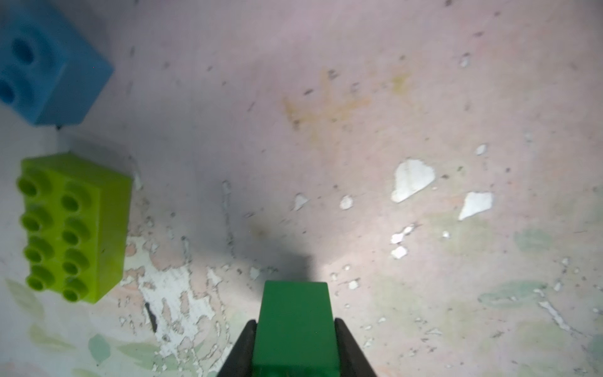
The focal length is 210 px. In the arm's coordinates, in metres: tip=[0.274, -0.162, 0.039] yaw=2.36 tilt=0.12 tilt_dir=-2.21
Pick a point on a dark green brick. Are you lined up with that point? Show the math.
Dark green brick: at (295, 303)
Where the gripper would land: (296, 279)
Error right in the picture ~ 0.000 m
Error up in the picture ~ 0.010 m (measured parallel to the ground, though from here the point appears below the landing spot)
Picture right, in the arm's axes = (cos(yaw), sin(yaw)) = (cos(2.36), sin(2.36)) = (-0.710, 0.704)
Picture up, in the arm's axes = (-sin(yaw), cos(yaw)) = (-0.704, -0.710)
Move = error right * picture right + error up * picture up = 0.000 * (-0.710, 0.704) + 0.010 * (-0.704, -0.710) = (-0.007, -0.007) m
Goal = tip + move = (0.274, -0.162) + (-0.007, -0.007) = (0.267, -0.169) m
Length of the move = sqrt((-0.007)**2 + (-0.007)**2) = 0.010 m
Lined up (within 0.02 m)? 0.010 < 0.02, so yes
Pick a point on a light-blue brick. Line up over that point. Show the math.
Light-blue brick: at (49, 65)
Where the gripper would land: (296, 279)
Error right in the picture ~ -0.083 m
Error up in the picture ~ 0.098 m
Picture right, in the arm's axes = (cos(yaw), sin(yaw)) = (cos(2.36), sin(2.36)) = (-0.710, 0.704)
Picture up, in the arm's axes = (-sin(yaw), cos(yaw)) = (-0.704, -0.710)
Move = error right * picture right + error up * picture up = -0.083 * (-0.710, 0.704) + 0.098 * (-0.704, -0.710) = (-0.010, -0.128) m
Goal = tip + move = (0.274, -0.162) + (-0.010, -0.128) = (0.264, -0.290) m
Length of the move = sqrt((-0.010)**2 + (-0.128)**2) = 0.128 m
Lined up already (within 0.02 m)? 0.128 >= 0.02, so no
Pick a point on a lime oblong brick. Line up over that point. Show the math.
Lime oblong brick: at (74, 228)
Where the gripper would land: (296, 279)
Error right in the picture ~ -0.095 m
Error up in the picture ~ 0.040 m
Picture right, in the arm's axes = (cos(yaw), sin(yaw)) = (cos(2.36), sin(2.36)) = (-0.710, 0.704)
Picture up, in the arm's axes = (-sin(yaw), cos(yaw)) = (-0.704, -0.710)
Move = error right * picture right + error up * picture up = -0.095 * (-0.710, 0.704) + 0.040 * (-0.704, -0.710) = (0.039, -0.095) m
Goal = tip + move = (0.274, -0.162) + (0.039, -0.095) = (0.313, -0.257) m
Length of the move = sqrt(0.039**2 + (-0.095)**2) = 0.103 m
Lined up already (within 0.02 m)? 0.103 >= 0.02, so no
